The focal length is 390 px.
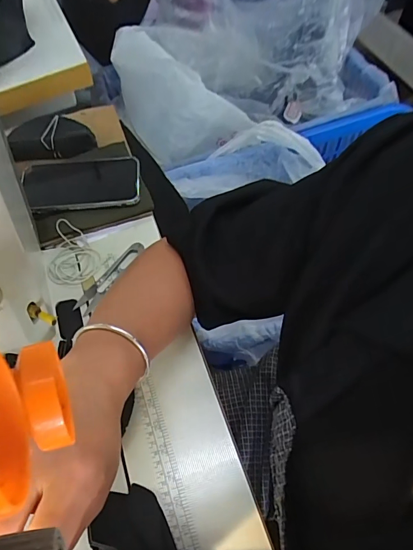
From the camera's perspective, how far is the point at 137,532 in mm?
309

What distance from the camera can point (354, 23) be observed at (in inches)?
40.38

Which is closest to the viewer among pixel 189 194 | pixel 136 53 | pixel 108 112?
pixel 108 112

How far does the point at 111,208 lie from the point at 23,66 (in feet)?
1.530

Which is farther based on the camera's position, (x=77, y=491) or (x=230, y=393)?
(x=230, y=393)

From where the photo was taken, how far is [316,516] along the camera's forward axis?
258mm

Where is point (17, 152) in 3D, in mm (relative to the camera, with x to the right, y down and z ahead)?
(-271, -171, 565)

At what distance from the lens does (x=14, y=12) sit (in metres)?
0.769

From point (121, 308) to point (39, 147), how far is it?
36.3 cm

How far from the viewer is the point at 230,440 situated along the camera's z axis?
0.381 meters

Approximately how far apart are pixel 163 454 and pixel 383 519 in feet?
0.692

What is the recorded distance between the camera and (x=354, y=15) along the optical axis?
102.1 centimetres

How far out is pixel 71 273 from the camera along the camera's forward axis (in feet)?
1.610

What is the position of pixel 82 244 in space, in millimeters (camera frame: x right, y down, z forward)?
(-165, -38, 518)

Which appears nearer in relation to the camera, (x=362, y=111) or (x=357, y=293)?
(x=357, y=293)

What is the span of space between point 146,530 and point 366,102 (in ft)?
3.064

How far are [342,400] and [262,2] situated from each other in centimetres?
92.5

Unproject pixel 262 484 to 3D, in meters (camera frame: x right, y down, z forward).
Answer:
(0.074, 0.274, 0.492)

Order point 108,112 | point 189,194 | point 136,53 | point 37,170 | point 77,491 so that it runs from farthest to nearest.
point 136,53 > point 189,194 > point 108,112 > point 37,170 > point 77,491

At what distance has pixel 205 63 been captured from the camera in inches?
40.09

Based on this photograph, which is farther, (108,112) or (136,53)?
(136,53)

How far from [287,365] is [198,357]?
0.141 metres

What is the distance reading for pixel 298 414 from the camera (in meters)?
0.288
